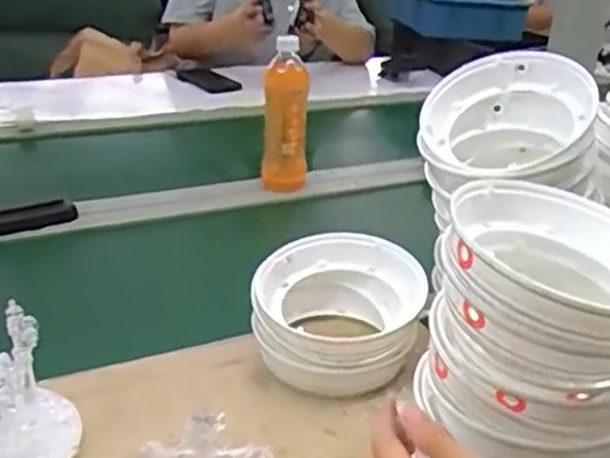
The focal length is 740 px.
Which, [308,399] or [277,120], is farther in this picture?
[277,120]

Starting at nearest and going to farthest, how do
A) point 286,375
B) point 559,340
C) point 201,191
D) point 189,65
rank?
point 559,340 < point 286,375 < point 201,191 < point 189,65

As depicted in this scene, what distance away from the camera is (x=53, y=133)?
4.290 feet

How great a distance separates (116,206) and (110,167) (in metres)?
0.29

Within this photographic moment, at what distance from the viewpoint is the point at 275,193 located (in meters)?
1.08

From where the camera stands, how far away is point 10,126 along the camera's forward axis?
1269mm

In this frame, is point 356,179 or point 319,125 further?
point 319,125

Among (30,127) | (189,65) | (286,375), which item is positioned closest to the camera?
(286,375)

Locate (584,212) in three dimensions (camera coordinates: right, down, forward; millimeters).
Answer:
(204, -12, 539)

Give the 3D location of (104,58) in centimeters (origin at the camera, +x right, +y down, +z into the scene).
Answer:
(-43.4, -37.0, 161.6)

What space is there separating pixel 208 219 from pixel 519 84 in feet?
1.55

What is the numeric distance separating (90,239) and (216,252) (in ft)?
0.55

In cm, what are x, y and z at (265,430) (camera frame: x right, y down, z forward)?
(-3.3, 16.9, 62.7)

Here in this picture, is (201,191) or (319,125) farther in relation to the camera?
(319,125)

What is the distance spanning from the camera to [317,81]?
5.739 ft

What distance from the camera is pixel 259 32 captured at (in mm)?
1509

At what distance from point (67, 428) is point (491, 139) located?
473 millimetres

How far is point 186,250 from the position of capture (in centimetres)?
102.7

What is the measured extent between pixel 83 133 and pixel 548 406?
1059 millimetres

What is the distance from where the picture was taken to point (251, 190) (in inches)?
42.77

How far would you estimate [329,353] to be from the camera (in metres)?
0.65

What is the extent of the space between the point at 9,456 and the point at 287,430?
8.63 inches

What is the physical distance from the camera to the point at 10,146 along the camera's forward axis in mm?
1283
